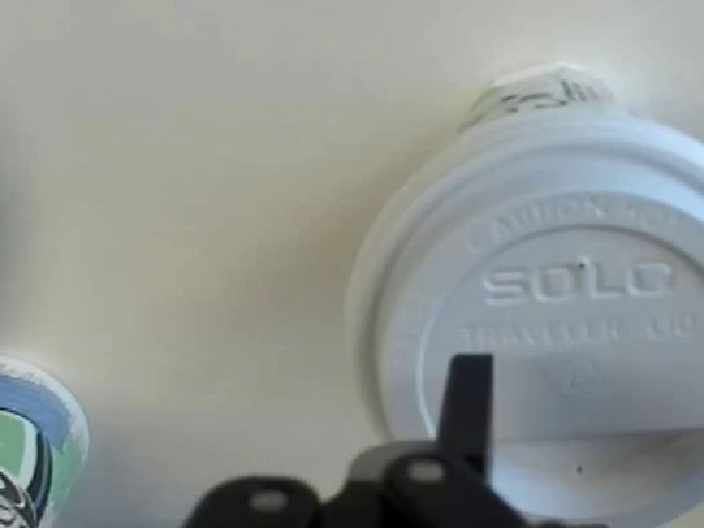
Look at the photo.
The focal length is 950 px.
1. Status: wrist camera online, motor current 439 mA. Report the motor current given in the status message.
439 mA
2. Camera distance of pixel (x=604, y=160) in mm? Roughly is fine.
162 mm
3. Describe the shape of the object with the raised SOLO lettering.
It is round.
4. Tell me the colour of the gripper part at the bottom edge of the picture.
Black
5. Which has the lower depth value, pixel (x=419, y=463) or the lid located at (x=587, y=288)?
Pixel (x=419, y=463)
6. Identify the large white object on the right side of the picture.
It is a disposable cup with a white plastic lid.
7. Estimate the distance between the camera and pixel (x=152, y=70). Report lengths in mm. Roughly is fine.
312 mm
